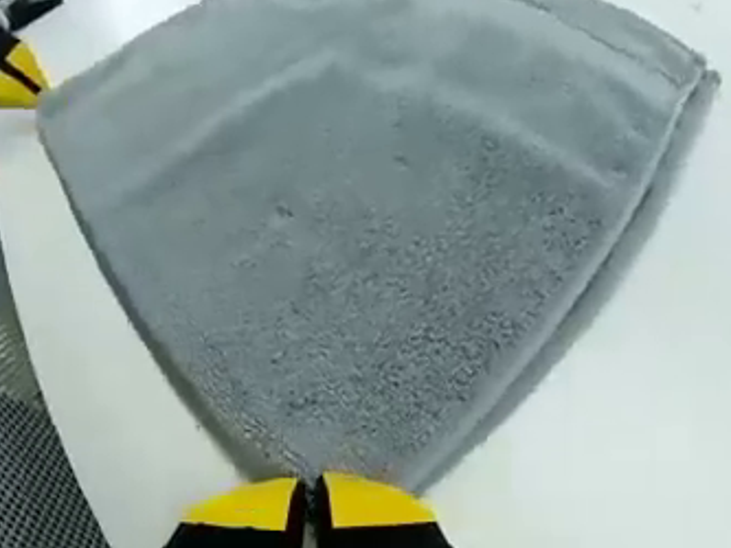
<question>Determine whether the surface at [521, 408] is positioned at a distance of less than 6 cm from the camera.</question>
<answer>No.</answer>
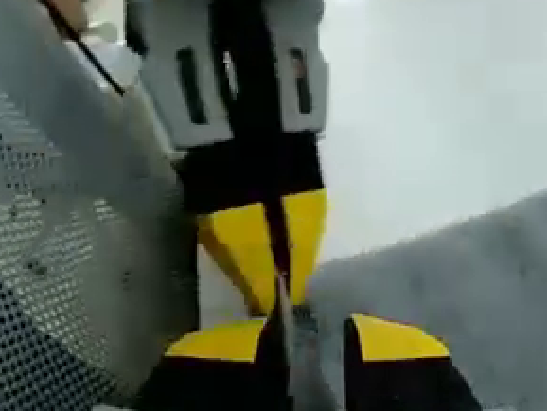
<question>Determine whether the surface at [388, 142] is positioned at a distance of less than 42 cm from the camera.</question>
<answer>Yes.</answer>
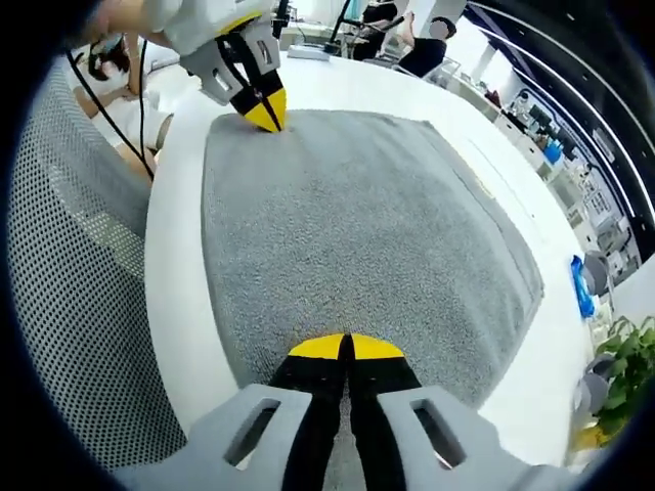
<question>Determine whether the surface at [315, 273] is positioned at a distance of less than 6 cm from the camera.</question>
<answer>No.</answer>
